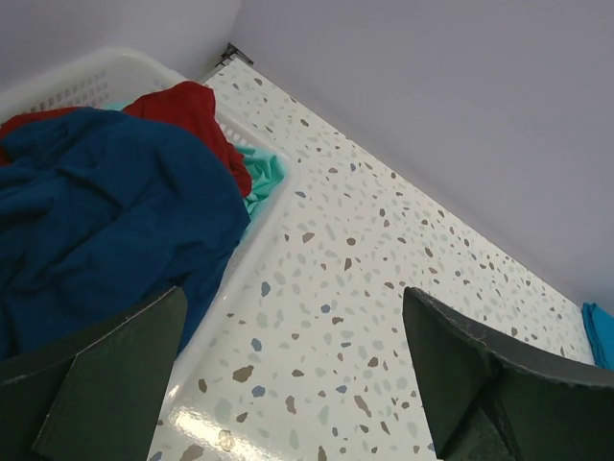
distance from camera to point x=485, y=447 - 8.0 cm
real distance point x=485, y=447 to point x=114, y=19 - 48.2 cm
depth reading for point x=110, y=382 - 9.2 cm
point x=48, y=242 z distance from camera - 26.4 cm
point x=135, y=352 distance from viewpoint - 10.5 cm
